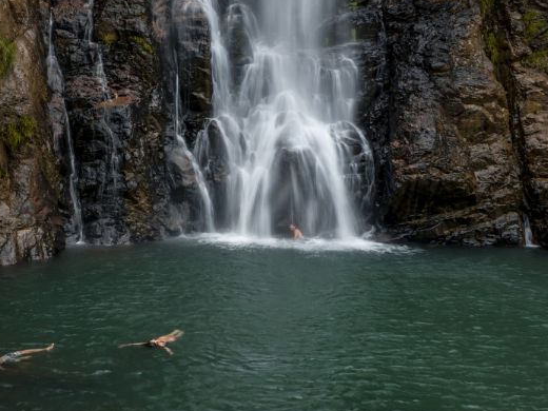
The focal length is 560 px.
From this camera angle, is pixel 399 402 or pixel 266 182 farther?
pixel 266 182

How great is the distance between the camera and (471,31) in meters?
25.4

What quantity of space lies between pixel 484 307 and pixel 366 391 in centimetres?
637

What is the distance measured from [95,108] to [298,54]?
435 inches

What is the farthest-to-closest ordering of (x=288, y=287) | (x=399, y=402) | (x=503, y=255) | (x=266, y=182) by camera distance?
(x=266, y=182), (x=503, y=255), (x=288, y=287), (x=399, y=402)

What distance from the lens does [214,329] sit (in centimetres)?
1342

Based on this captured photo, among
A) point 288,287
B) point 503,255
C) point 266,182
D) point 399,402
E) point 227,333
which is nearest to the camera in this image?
point 399,402

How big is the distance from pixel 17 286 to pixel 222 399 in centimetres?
932

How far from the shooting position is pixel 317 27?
1192 inches

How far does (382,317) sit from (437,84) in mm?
13938

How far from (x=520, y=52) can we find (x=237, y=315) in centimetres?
1881

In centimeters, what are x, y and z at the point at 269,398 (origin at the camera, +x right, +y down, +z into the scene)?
(-9, 345, 1000)

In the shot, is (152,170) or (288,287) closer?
(288,287)

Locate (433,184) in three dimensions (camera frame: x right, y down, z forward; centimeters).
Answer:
(670, -86, 2367)

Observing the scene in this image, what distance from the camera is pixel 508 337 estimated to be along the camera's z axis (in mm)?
13151

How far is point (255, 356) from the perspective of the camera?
39.0 ft

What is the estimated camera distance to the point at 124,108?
2382 cm

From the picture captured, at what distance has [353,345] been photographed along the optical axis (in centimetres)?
1267

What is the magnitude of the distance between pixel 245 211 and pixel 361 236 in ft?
17.5

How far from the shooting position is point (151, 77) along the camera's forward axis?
991 inches

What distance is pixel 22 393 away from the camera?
32.1 ft

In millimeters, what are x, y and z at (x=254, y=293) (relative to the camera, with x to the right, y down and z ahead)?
(-568, 2555, 16288)
